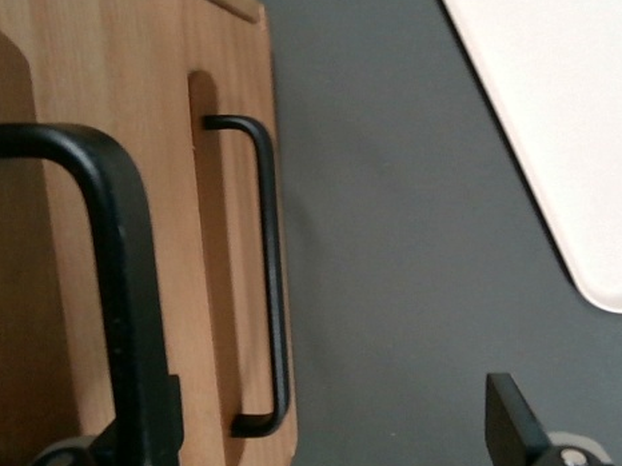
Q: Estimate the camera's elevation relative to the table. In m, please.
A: The camera is at 0.374 metres.
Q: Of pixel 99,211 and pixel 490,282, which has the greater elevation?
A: It's pixel 99,211.
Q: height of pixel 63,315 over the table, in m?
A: It's 0.256 metres up.
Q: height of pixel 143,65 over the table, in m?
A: It's 0.191 metres up.
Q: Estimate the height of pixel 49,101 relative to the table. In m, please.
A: It's 0.245 metres up.
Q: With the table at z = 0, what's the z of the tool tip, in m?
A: I'd estimate 0.234 metres.
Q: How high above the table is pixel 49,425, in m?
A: It's 0.268 metres up.
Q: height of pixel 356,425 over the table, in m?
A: It's 0.000 metres up.
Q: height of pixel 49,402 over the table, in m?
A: It's 0.267 metres up.
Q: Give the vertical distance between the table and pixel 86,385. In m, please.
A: It's 0.253 metres up.
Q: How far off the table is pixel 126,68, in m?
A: Its height is 0.203 metres.
